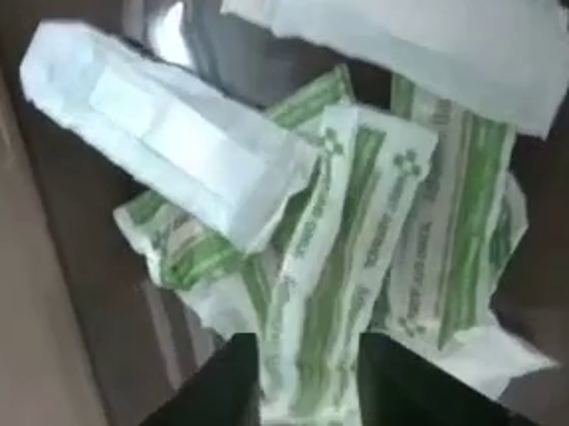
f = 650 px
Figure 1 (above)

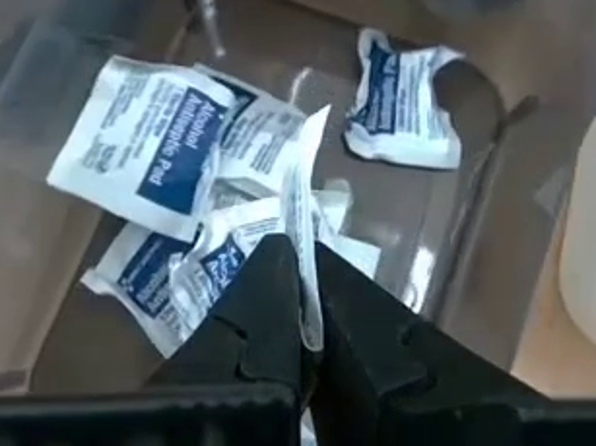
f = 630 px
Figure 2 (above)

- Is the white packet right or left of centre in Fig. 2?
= left
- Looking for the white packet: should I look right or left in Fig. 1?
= left
